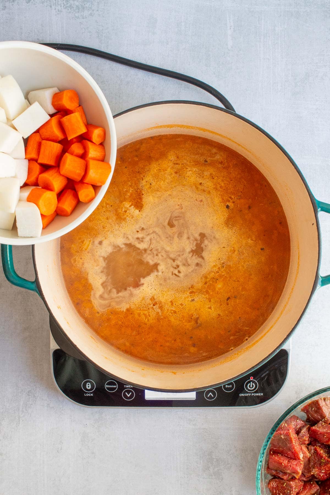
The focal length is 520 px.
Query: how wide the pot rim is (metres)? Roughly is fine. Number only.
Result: 0.29
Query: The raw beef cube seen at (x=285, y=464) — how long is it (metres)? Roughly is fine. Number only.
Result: 0.04
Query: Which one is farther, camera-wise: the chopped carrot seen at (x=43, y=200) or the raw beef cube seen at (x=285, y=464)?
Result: raw beef cube
